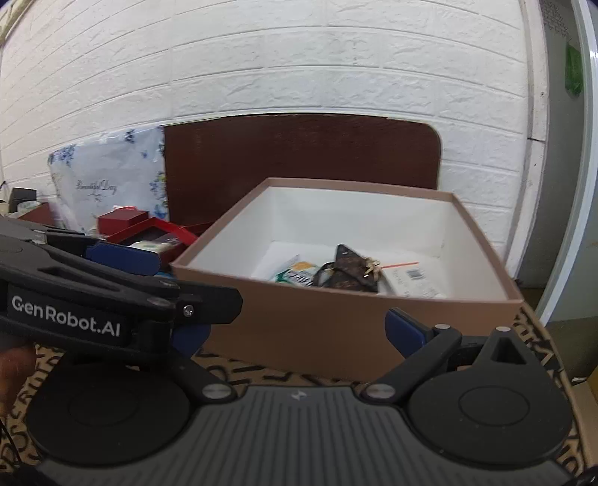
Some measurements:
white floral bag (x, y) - 108,183
